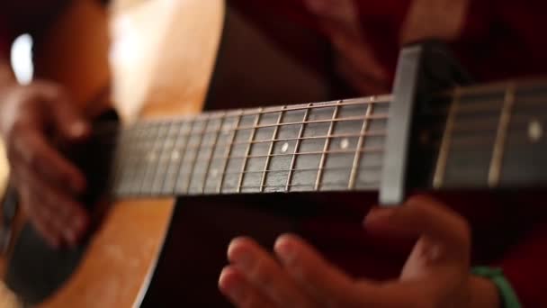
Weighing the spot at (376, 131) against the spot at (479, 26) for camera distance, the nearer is the spot at (376, 131).
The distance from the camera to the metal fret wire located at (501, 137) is 374 mm.
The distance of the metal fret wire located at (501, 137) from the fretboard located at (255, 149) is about 171 mm.
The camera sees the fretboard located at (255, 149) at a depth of 495 mm.
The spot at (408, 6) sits 586 mm from the camera.
